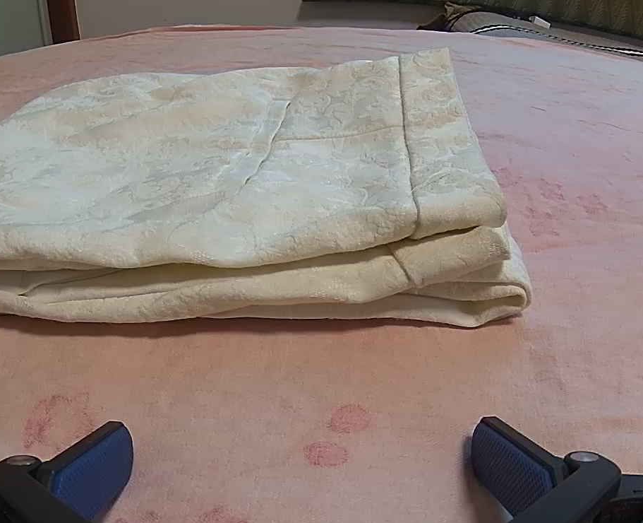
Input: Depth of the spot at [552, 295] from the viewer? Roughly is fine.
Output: 8 inches.
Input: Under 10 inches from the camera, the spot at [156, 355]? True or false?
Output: True.
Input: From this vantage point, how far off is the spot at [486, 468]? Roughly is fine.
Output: 5 inches.
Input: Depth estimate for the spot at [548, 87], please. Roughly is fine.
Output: 19 inches.
